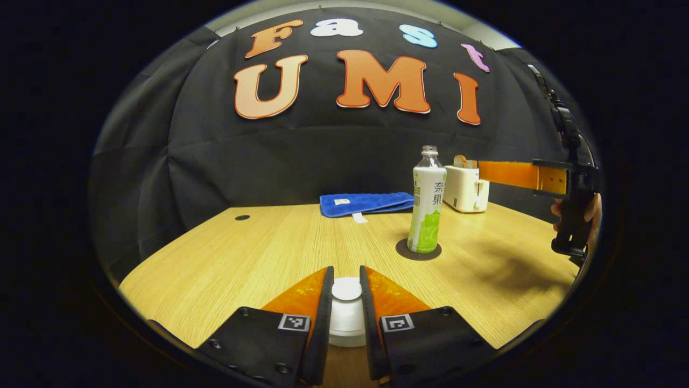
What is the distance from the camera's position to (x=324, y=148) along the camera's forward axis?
57.0 centimetres

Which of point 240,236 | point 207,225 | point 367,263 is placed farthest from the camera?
point 207,225

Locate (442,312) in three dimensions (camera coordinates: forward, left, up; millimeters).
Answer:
(63, -54, -72)

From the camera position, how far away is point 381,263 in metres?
0.282

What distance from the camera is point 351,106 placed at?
1.680 feet

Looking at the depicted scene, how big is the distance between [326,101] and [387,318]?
2.069 feet

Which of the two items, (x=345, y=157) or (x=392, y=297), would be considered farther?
(x=345, y=157)

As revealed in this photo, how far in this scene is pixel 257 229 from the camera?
43.1 cm

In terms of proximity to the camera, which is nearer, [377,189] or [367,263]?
[367,263]

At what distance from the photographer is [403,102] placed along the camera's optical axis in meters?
0.501

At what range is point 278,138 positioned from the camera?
0.538 m

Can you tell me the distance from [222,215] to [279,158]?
1.091 feet

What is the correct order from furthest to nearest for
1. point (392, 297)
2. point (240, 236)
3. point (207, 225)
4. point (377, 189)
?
point (377, 189) → point (207, 225) → point (240, 236) → point (392, 297)

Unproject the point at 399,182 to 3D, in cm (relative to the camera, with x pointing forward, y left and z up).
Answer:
(63.8, -21.1, 6.3)

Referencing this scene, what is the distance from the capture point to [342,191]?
64.2 cm

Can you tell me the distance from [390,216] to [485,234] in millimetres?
300

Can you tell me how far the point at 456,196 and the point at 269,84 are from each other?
0.805 m

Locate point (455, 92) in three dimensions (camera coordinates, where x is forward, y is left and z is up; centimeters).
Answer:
(45.6, -44.4, 47.8)

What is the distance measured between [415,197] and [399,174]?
0.369 meters

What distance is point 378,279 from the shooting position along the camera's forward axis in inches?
4.80

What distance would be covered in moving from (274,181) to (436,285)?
60.4 centimetres

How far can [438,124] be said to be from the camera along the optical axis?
0.530 meters

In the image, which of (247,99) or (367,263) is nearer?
(367,263)
